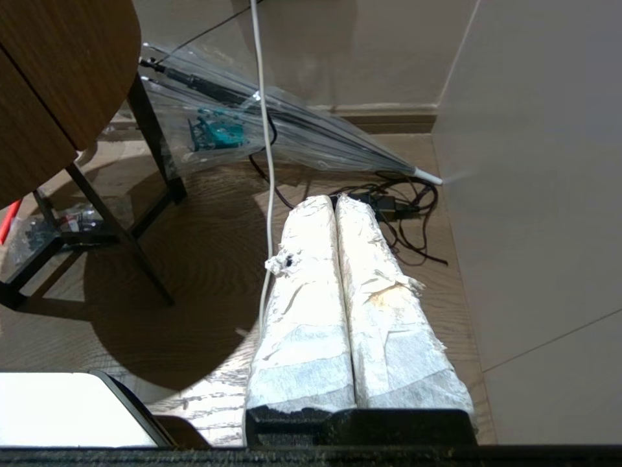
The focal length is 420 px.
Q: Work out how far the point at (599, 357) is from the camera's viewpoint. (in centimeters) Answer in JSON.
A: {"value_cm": 40}
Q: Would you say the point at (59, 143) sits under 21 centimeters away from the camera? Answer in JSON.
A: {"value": false}
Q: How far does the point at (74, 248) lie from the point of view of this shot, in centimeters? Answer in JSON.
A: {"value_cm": 82}
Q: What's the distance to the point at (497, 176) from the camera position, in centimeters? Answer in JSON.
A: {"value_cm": 61}
